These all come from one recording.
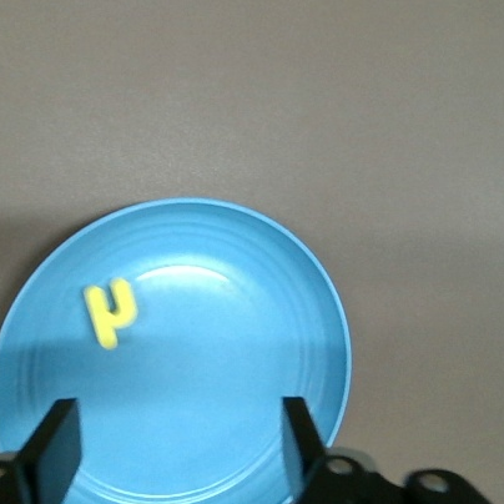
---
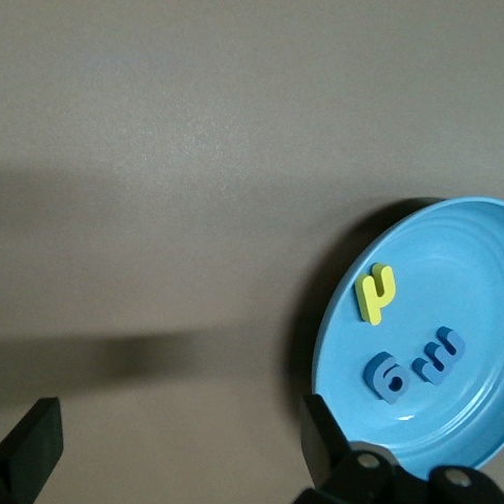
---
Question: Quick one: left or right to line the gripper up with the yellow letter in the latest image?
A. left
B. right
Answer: B

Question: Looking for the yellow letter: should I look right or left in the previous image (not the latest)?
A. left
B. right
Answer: A

